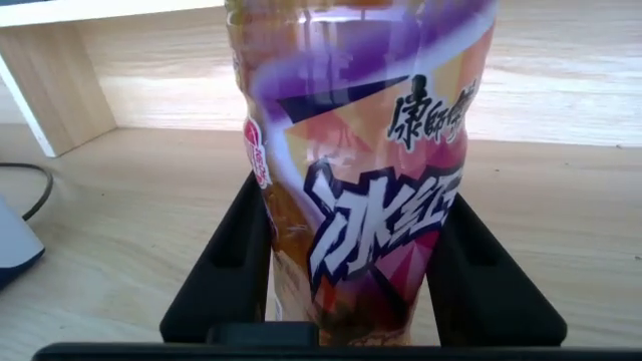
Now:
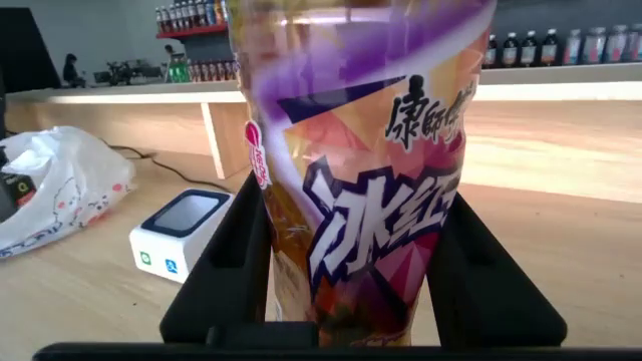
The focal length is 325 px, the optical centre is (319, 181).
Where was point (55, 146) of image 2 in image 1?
out of view
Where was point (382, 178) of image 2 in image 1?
moved
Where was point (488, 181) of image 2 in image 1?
hidden
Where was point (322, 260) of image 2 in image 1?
moved
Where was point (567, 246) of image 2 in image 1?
[544, 213]
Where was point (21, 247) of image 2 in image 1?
out of view
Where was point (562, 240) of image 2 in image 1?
[535, 204]
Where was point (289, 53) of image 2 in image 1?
moved
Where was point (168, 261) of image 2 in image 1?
out of view
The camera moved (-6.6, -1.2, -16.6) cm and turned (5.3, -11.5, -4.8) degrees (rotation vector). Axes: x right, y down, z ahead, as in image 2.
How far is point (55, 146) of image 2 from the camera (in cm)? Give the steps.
Match in image 1: out of view, so can't triangulate
Estimated depth: about 51.2 cm
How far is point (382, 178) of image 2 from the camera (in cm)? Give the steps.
Match in image 1: it moved, so can't triangulate
Estimated depth: about 7.4 cm
